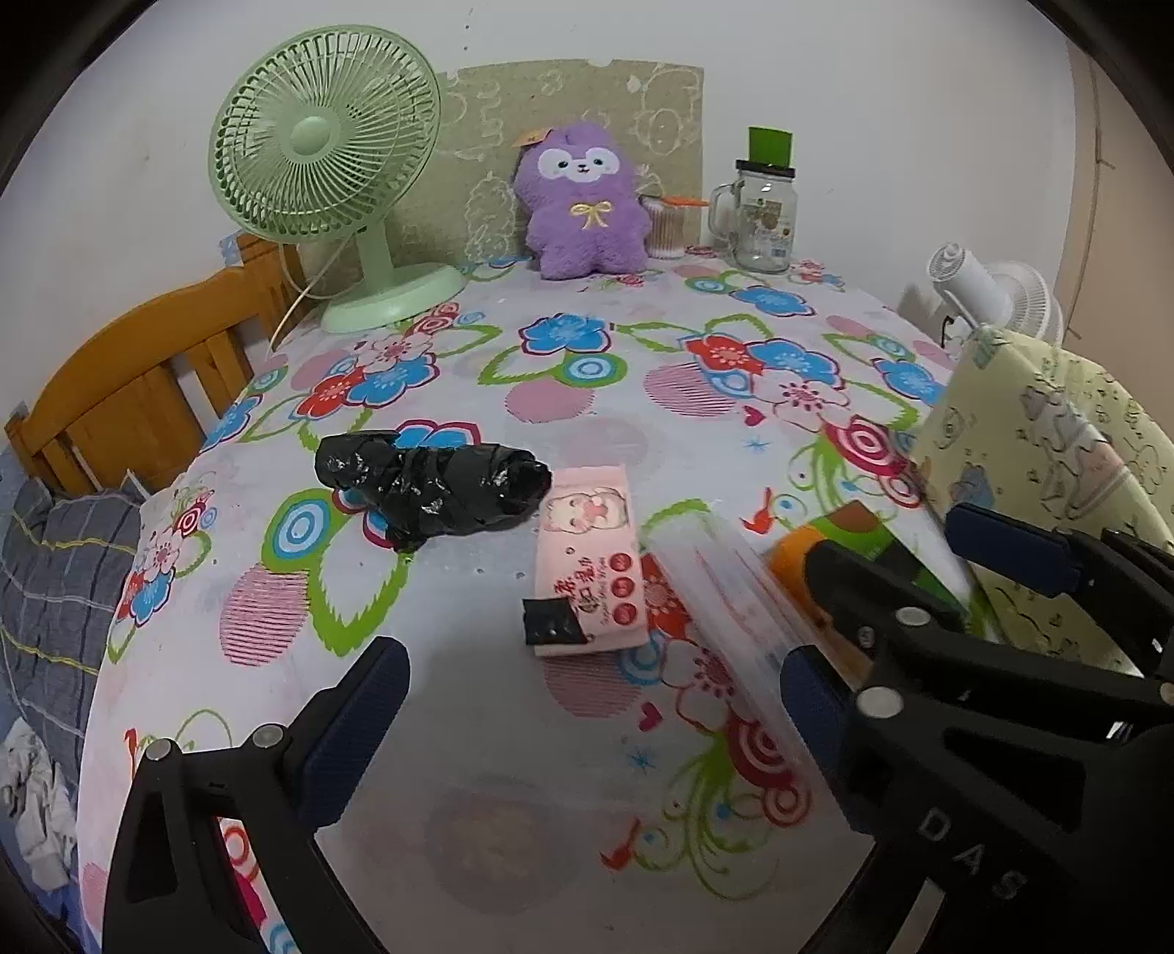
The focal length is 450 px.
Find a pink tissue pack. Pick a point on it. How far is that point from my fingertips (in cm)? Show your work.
Where the fingertips would meet: pixel (590, 630), depth ≈ 13.1 cm
Pink tissue pack: pixel (588, 558), depth ≈ 17.0 cm
Forward = object depth - fingertip depth = 17.0 - 13.1 = 3.9 cm
Right of the fingertips ≈ -0.1 cm
Down from the fingertips ≈ -1.8 cm
Distance = √(forward² + right² + down²) = √(3.9² + (-0.1)² + (-1.8)²) = 4.3 cm
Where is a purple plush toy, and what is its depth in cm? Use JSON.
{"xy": [588, 223], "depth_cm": 40.1}
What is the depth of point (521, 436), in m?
0.240
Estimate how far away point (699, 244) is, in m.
0.554
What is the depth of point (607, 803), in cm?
11.6
